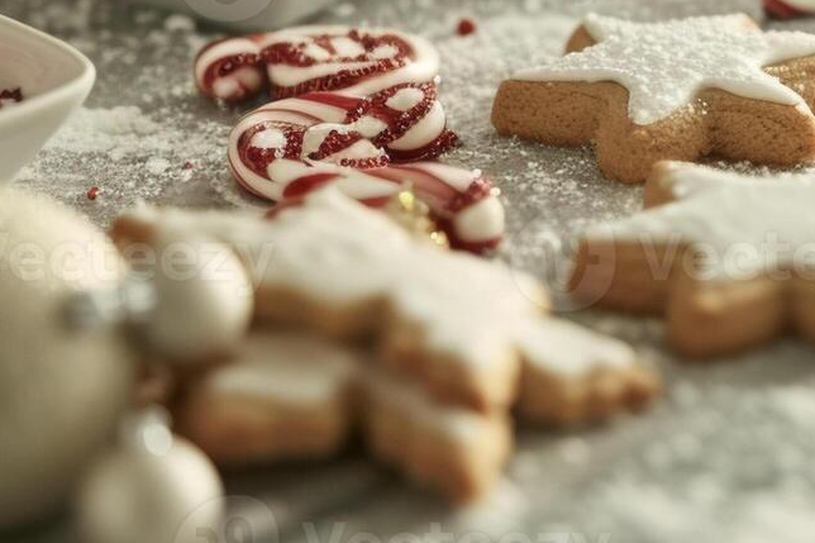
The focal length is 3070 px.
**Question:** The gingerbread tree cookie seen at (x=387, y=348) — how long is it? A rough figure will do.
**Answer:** 11 cm

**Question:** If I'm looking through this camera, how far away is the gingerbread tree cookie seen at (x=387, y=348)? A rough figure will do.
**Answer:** 63 cm

